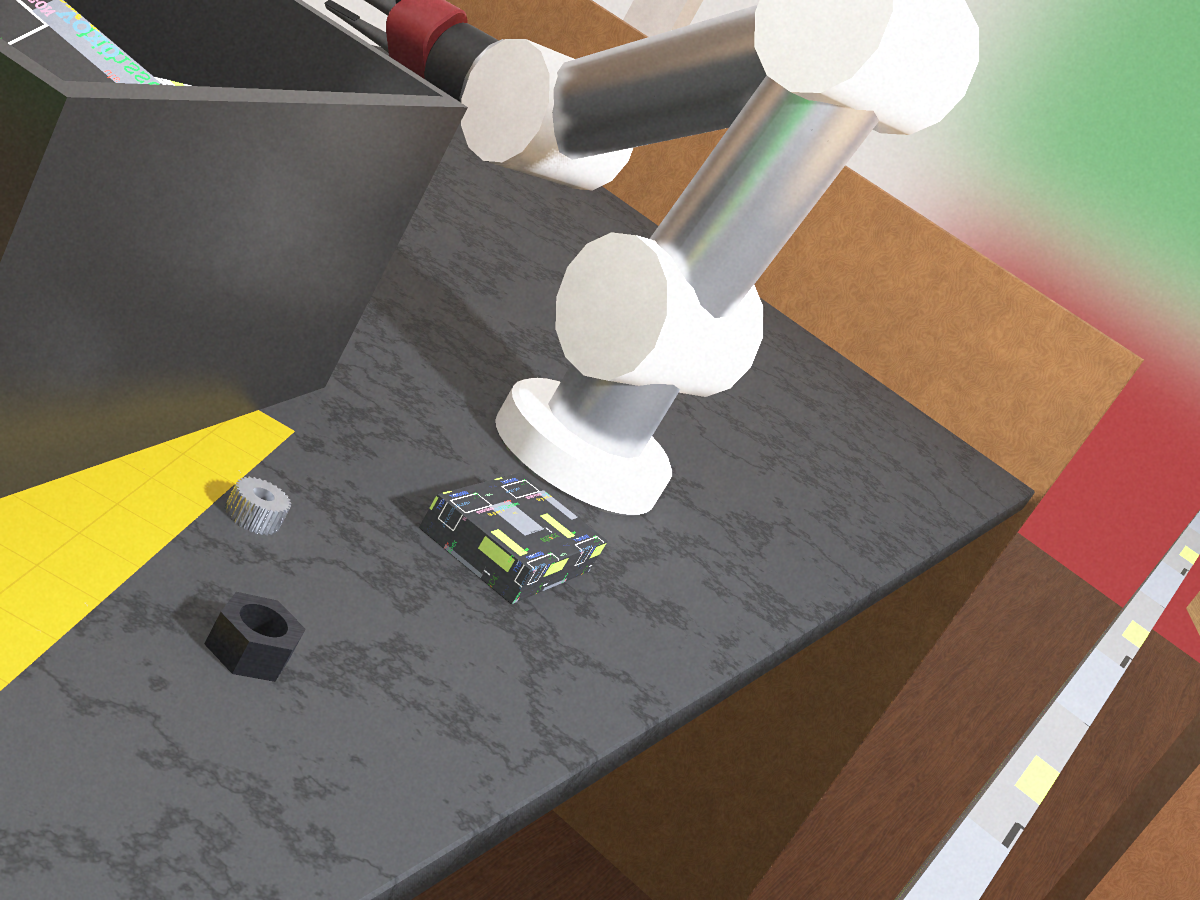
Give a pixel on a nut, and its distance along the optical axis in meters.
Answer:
(254, 636), 0.698 meters

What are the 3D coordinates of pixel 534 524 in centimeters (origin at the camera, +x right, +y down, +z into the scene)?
(-4.2, 4.8, 94.5)

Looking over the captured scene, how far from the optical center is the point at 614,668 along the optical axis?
2.942 feet

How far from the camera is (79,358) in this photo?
71.1 cm

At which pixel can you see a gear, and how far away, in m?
[257, 505], 0.811 m

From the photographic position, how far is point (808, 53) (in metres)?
0.96

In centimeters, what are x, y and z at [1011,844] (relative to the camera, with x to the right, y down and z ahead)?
(16.0, 15.3, 57.3)

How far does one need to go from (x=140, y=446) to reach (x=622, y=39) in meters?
1.38

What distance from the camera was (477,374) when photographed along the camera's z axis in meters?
1.20

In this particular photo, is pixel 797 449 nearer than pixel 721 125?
No

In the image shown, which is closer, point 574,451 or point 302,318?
point 302,318

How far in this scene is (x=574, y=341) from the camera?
107.5 cm

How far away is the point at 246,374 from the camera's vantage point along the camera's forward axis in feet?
2.94

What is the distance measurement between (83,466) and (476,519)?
9.33 inches

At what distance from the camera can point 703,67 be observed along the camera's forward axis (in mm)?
1072

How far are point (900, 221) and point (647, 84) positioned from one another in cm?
84.4

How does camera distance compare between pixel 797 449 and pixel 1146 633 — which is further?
pixel 797 449

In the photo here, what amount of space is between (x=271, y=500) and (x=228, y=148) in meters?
0.21

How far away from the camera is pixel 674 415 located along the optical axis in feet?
4.50
